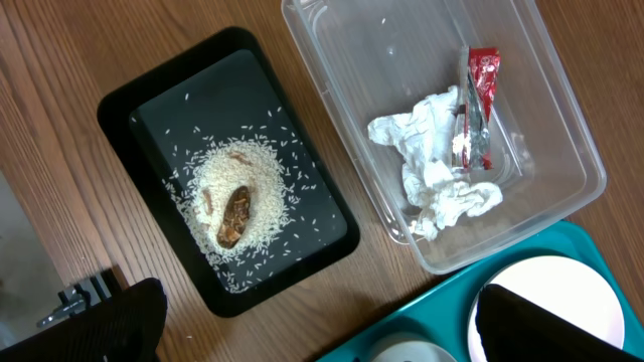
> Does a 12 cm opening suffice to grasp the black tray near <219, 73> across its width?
No
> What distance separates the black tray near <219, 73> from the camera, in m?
Maybe 0.368 m.
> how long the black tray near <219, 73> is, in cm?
28.2 cm or so.
